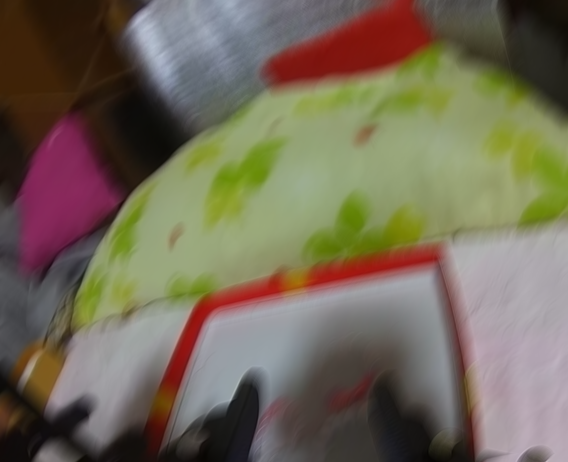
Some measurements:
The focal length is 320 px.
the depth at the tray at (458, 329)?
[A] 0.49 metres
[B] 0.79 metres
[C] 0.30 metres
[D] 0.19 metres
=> D
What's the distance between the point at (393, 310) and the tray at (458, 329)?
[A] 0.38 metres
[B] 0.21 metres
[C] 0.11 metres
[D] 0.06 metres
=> D
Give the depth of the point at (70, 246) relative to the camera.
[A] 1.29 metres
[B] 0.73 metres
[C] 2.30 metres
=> B
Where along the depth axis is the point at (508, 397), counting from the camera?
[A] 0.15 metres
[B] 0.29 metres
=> A
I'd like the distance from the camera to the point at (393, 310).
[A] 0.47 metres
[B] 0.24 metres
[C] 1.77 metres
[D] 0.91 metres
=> B
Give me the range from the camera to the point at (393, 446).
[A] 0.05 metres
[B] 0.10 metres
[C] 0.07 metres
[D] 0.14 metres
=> C
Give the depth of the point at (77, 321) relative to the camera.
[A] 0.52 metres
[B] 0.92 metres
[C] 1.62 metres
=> A
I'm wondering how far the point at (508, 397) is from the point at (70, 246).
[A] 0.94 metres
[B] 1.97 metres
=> A
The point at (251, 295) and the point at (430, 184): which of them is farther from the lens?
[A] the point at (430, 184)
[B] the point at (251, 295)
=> B
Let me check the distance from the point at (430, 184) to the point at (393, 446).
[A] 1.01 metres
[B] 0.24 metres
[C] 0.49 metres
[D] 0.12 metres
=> B
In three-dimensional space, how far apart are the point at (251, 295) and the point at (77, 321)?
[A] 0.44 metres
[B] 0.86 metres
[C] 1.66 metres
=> A
